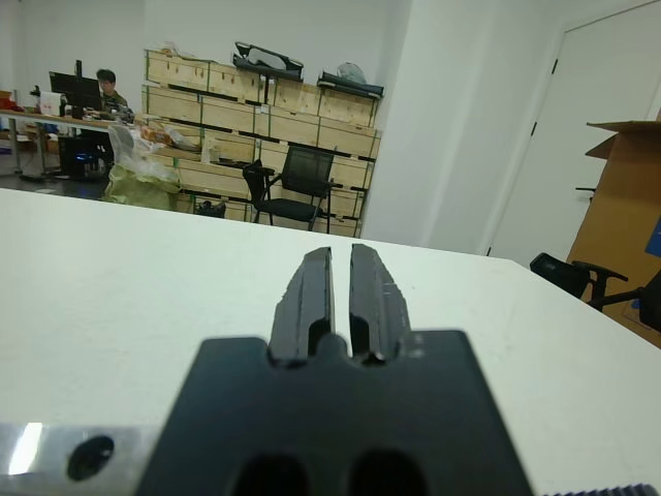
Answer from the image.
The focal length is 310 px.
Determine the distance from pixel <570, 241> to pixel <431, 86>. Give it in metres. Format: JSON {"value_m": 1.40}
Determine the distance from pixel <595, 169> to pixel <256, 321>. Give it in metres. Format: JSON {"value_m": 2.13}
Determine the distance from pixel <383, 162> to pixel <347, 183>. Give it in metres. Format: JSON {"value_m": 0.33}
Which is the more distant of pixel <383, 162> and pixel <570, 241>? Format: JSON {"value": "pixel <383, 162>"}
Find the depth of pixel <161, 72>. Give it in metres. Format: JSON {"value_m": 2.38}
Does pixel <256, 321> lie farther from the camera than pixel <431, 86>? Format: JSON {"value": false}
